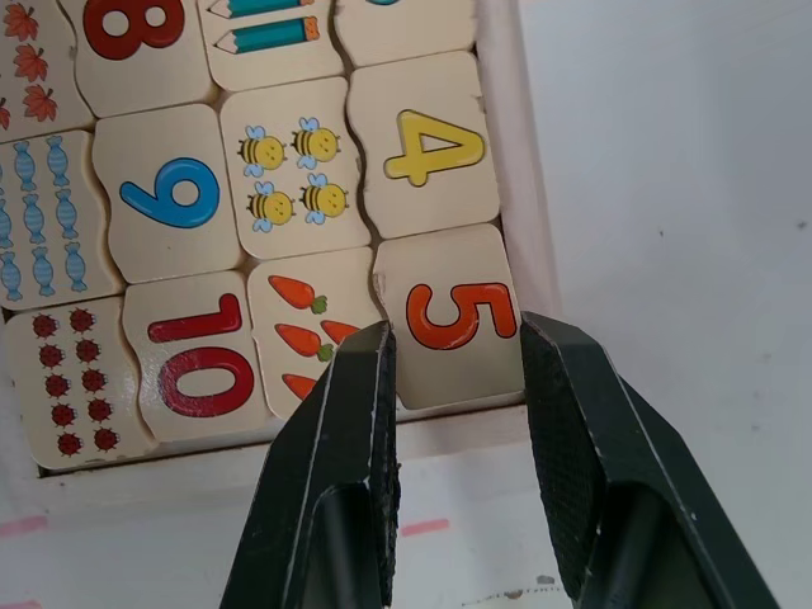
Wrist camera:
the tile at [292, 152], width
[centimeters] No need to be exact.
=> My estimate is 3 cm.
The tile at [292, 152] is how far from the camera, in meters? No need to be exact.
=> Roughly 0.10 m from the viewpoint.
